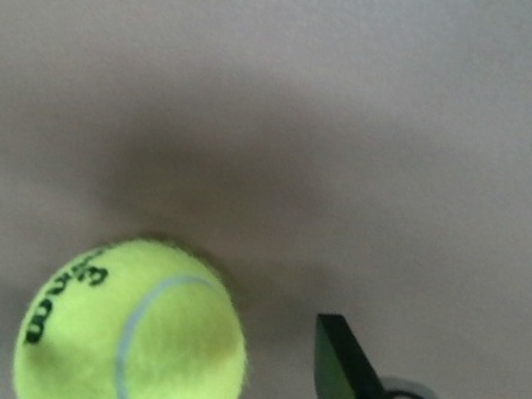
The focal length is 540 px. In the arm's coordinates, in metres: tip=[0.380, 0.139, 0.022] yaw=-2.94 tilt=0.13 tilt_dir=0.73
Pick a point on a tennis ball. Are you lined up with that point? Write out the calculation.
Tennis ball: at (130, 352)
Spot straight below the gripper: (161, 326)
Error right in the picture ≈ -0.003 m
Error up in the picture ≈ 0.011 m (as if seen from straight overhead; perspective puts the point's pixel below the landing spot)
Picture right, in the arm's axes = (cos(yaw), sin(yaw)) = (cos(-2.94), sin(-2.94)) = (-0.980, -0.200)
Picture up, in the arm's axes = (-sin(yaw), cos(yaw)) = (0.200, -0.980)
Move = error right × picture right + error up × picture up = -0.003 × (-0.980, -0.200) + 0.011 × (0.200, -0.980) = (0.005, -0.010) m
New position = tip + move = (0.380, 0.139) + (0.005, -0.010) = (0.385, 0.129) m
Distance to move = √(0.005² + (-0.010)²) = 0.011 m
Lined up (within 0.02 m)? 0.011 < 0.02, so yes
